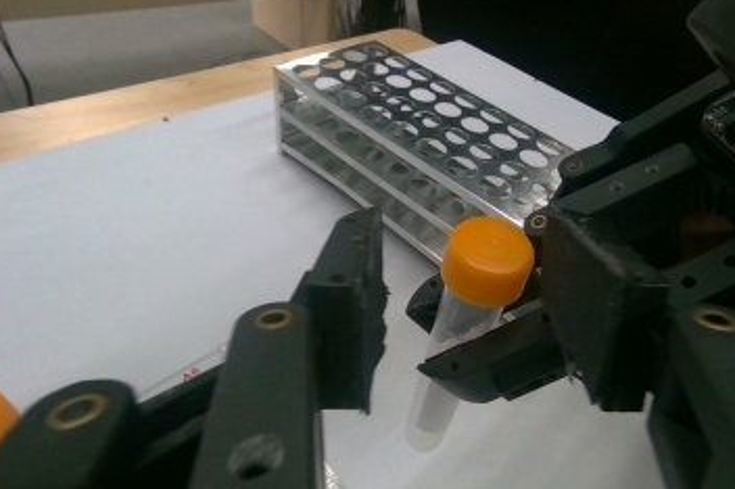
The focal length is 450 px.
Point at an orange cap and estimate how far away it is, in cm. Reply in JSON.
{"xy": [489, 253], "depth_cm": 10.5}
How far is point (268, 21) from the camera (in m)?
2.067
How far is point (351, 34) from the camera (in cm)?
182.4
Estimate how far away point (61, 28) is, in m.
1.884
